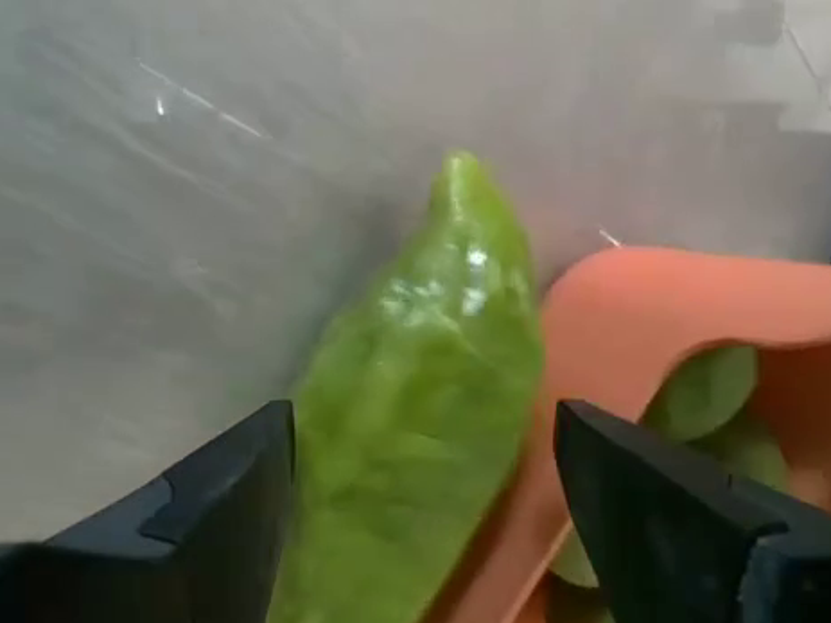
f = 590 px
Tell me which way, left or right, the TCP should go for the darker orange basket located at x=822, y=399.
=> right
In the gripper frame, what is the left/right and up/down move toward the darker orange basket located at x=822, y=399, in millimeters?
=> right by 132 mm; down by 32 mm
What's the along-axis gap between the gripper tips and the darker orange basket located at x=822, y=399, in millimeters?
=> roughly 70 mm
